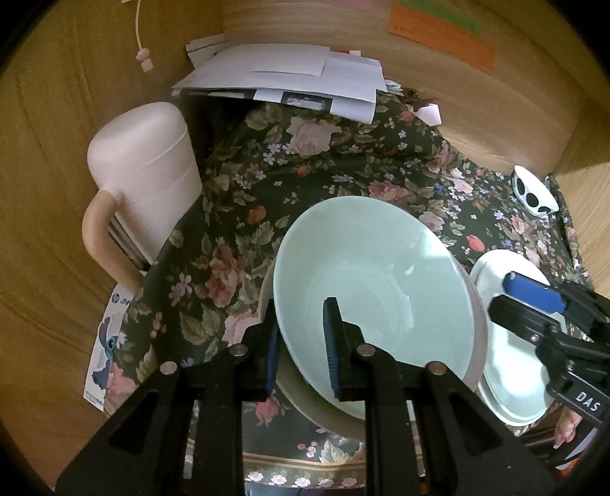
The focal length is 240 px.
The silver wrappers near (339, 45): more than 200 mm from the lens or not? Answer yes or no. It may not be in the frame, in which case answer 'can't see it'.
can't see it
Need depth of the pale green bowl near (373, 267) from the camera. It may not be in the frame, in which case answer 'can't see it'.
Close to 164 mm.
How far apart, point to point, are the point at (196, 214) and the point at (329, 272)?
They're about 111 mm apart.
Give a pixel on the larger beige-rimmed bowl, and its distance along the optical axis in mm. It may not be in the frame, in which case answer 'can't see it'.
(478, 343), 107 mm
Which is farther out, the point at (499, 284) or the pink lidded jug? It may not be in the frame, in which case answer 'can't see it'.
The point at (499, 284) is more distant.
